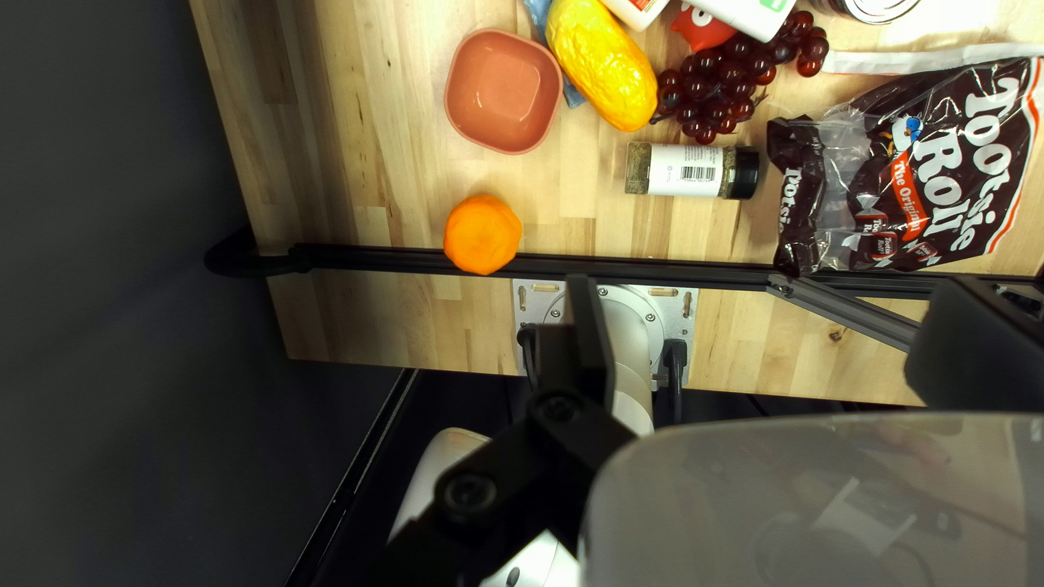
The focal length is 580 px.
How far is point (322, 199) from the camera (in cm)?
59.3
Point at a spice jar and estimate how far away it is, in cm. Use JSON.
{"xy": [691, 172], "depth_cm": 47.2}
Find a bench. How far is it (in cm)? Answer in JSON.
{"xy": [359, 140], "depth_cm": 55.4}
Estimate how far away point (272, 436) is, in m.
0.723
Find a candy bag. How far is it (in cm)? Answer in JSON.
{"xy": [925, 164], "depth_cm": 44.4}
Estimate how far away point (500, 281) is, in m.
0.605
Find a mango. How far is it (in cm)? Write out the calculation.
Location: (602, 66)
Opposite edges: (572, 84), (629, 37)
Span in pixels = sqrt((629 - 572)^2 + (84 - 37)^2) = 74 px
Actual span: about 5.4 cm
Depth = focal length * actual span / span in pixels = 580 * 5.4 / 74 = 42.3 cm
